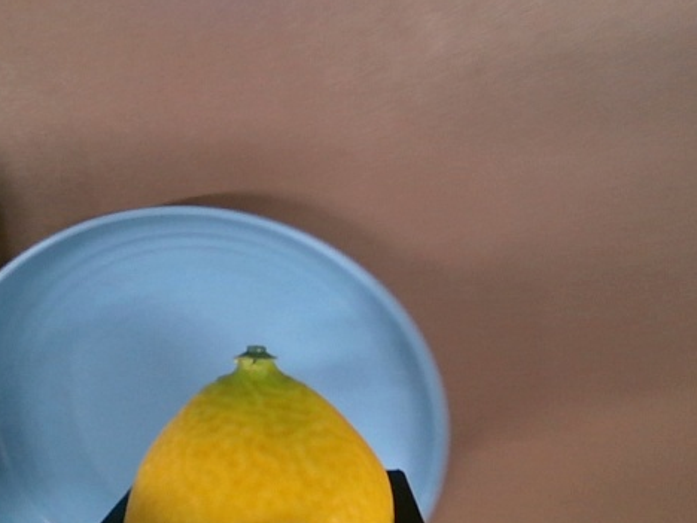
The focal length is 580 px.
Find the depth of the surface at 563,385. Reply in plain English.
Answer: Seen from the camera, the surface at 563,385 lies at a depth of 257 mm.
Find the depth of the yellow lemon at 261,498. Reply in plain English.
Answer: From the lens, the yellow lemon at 261,498 is about 104 mm away.
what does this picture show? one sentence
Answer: A lemon in front of a round light blue dish on a brown surface, seen from a gripper camera.
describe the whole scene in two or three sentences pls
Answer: A yellow lemon with a greenish stem end is at the bottom of the frame, with dark gripper parts showing on either side of it. Behind it is a round light blue dish, partly cut off by the left and bottom edges. The dish sits on a plain brownish surface that fills the rest of the view.
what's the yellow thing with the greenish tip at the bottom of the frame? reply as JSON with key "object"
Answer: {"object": "lemon"}
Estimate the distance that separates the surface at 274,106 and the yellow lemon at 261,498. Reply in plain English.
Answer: The distance from the surface at 274,106 to the yellow lemon at 261,498 is 149 mm.
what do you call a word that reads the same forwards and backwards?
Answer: a palindrome
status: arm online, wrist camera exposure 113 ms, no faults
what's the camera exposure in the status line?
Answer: The wrist camera exposure is 113 ms.
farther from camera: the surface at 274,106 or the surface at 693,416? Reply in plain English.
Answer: Between the surface at 274,106 and the surface at 693,416, the object deeper in the scene is the surface at 693,416.
